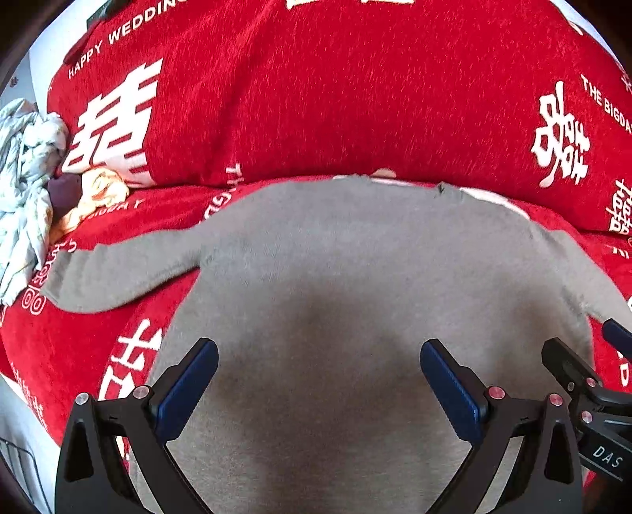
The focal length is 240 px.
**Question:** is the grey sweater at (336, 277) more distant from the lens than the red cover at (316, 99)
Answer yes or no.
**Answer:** no

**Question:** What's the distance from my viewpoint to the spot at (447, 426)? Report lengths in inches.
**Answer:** approx. 4.6 in

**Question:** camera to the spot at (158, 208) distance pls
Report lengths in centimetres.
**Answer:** approx. 35.0 cm

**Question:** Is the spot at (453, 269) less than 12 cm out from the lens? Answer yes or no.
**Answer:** no

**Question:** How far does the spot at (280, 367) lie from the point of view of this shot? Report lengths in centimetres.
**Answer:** approx. 15.4 cm

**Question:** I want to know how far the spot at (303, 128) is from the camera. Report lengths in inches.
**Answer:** approx. 12.1 in

